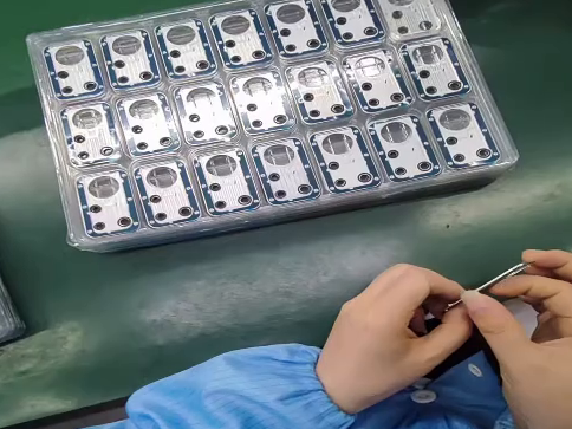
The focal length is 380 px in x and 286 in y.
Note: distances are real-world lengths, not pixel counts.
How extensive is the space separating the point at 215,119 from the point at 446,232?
20.8 cm

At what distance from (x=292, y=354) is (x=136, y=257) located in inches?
6.09

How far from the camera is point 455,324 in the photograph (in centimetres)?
20.6

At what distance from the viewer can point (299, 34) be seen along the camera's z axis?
1.097 ft

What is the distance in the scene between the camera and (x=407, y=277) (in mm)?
205

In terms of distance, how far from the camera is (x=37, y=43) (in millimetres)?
340

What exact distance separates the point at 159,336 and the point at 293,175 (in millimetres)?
187

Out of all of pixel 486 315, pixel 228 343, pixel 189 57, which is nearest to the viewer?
pixel 486 315

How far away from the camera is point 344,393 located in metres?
0.196

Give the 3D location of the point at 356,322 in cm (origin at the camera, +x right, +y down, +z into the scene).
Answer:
(4.0, 8.1, 20.2)

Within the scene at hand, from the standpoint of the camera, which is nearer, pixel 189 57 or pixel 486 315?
pixel 486 315

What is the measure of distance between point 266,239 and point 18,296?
199 mm

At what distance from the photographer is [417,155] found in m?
0.283

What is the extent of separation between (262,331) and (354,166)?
17.5 cm

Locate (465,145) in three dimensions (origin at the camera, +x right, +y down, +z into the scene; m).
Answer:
(0.129, -0.064, 0.282)

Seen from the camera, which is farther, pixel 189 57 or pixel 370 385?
pixel 189 57

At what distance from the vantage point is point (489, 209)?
11.63 inches

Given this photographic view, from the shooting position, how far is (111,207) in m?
0.288

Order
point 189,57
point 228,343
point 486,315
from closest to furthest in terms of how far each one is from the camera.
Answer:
point 486,315 < point 228,343 < point 189,57

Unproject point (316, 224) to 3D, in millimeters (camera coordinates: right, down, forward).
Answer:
(24, 11, 294)

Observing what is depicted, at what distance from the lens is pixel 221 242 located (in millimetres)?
293

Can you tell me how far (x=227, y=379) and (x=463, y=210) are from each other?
0.236m

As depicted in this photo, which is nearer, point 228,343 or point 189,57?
point 228,343
